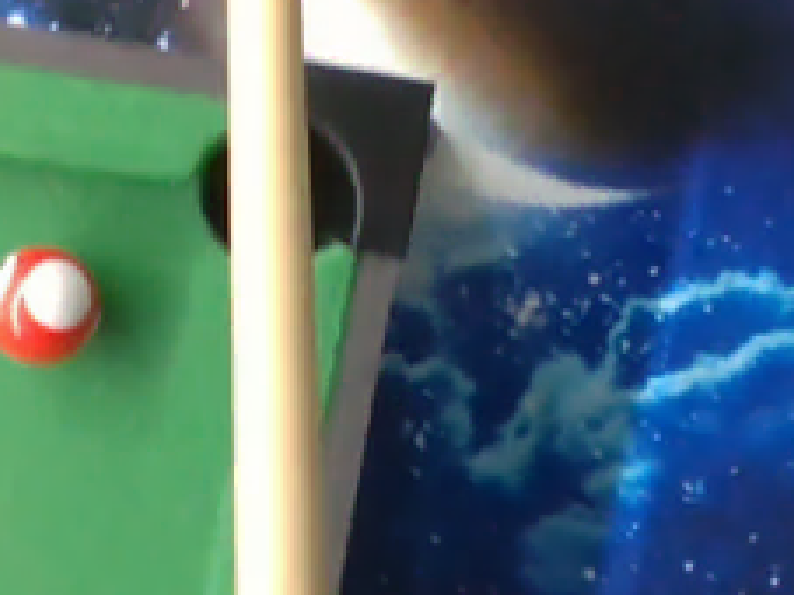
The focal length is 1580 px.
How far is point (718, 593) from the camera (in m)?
0.40
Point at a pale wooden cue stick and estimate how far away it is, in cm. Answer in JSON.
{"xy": [281, 565], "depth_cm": 16.5}
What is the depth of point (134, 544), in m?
0.35
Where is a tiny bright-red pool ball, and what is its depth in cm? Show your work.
Location: (40, 292)
Opposite edges: (41, 250), (41, 362)
Size in pixels = 362 - 250 = 112 px
True size ≈ 2.4 cm
Depth = focal length · true size / size in pixels = 1580 · 2.4 / 112 = 33.9 cm
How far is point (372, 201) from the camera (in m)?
0.33
